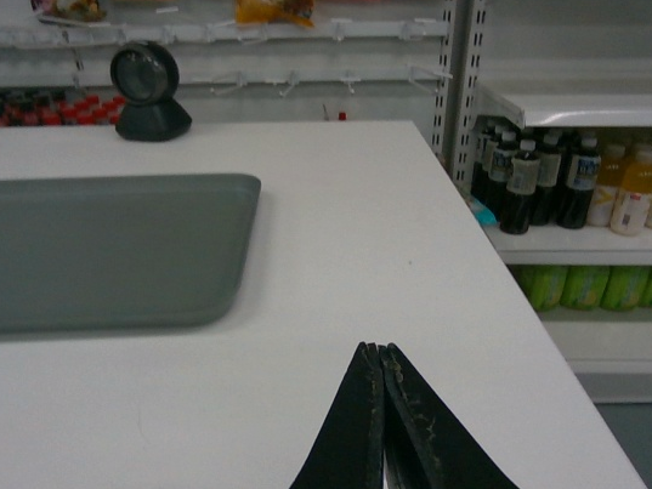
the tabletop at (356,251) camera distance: 42.3 cm.
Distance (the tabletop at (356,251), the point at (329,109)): 91.5 cm.
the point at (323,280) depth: 38.2 cm.
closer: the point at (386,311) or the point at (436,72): The point at (386,311).
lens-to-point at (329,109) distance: 126.5 cm.
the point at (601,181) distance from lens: 111.3 cm.
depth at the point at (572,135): 111.7 cm.
